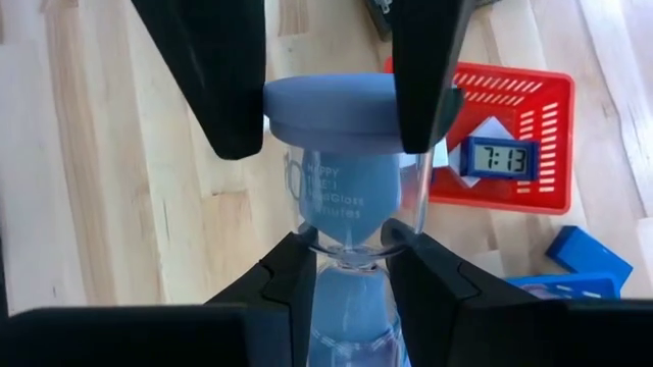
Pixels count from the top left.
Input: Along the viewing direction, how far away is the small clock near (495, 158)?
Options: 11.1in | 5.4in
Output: 11.1in
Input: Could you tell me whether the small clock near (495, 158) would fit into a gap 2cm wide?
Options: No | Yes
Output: No
